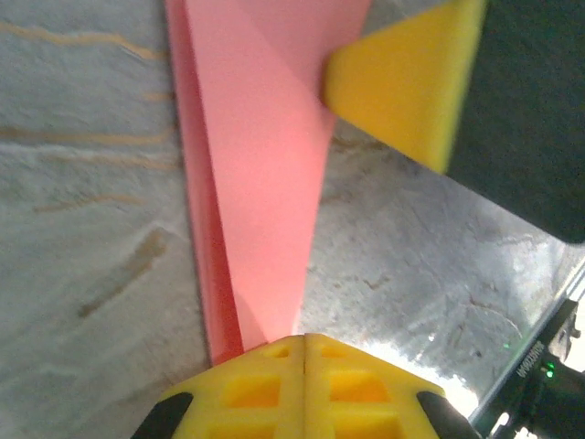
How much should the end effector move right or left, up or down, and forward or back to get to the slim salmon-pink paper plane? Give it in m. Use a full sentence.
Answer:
The slim salmon-pink paper plane is 0.013 meters to the left, 0.070 meters up and 0.021 meters forward.
